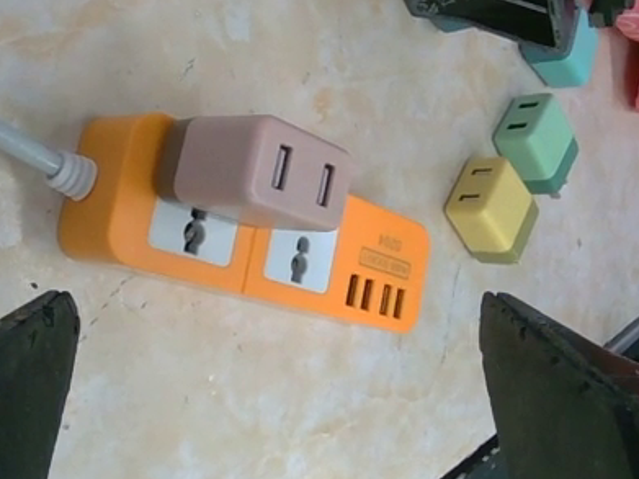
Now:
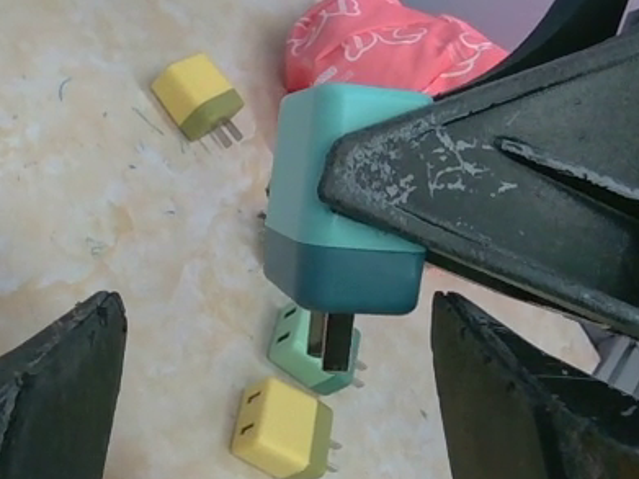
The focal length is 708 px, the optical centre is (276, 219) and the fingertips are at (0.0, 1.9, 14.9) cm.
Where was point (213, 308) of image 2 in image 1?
[467, 72]
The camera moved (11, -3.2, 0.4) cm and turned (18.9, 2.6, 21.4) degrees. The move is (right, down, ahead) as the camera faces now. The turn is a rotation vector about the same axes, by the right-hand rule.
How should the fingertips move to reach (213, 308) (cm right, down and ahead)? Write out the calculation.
Same point in image 1: (467, 72)
Lens distortion: small
Without the rotation = (467, 72) rotated by (-18.9, -2.6, -21.4) degrees = (407, 251)
Shift in x = 407 - 213 = 194 px
Pixels from centre = 407 - 276 = 131 px
Depth = (focal length * move right - pixels from centre * move ahead) / shift = (708 * 11 - 131 * 0.4) / 194 = (7788 - 52.4) / 194 = 7735.6 / 194 = 39.9 cm
Right of the camera = (x - centre x) * depth / focal length = (213 - 276) * 39.9 / 708 = -3.6 cm
Down from the camera = (y - centre y) * depth / focal length = (308 - 219) * 39.9 / 708 = 5.0 cm
From the fingertips = (right, down, depth) - fingertips = (-3.6, 5.0, 39.9) - (0.0, 1.9, 14.9) = (-3.6, 3.1, 25.0) cm
Is that point where the fingertips would close? no
